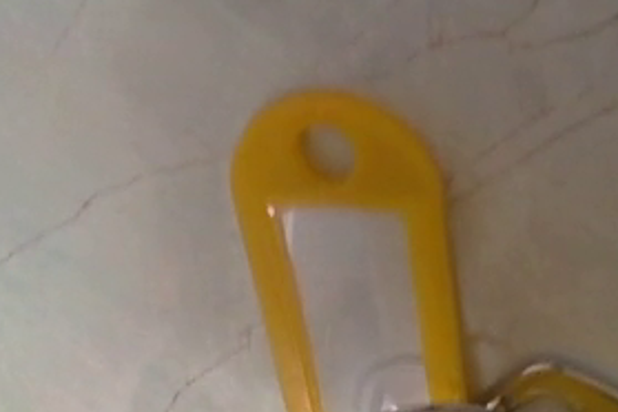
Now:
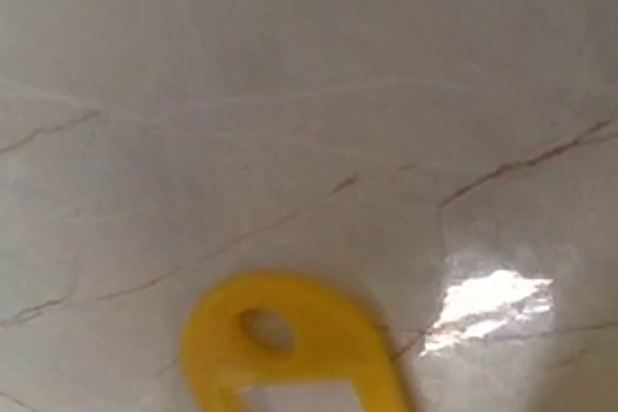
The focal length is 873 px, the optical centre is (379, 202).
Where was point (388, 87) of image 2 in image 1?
out of view
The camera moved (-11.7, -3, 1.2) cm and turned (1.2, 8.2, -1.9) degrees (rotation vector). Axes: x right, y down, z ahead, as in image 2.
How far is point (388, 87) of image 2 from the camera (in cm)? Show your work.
Same point in image 1: out of view, so can't triangulate
Estimated depth: about 7.1 cm
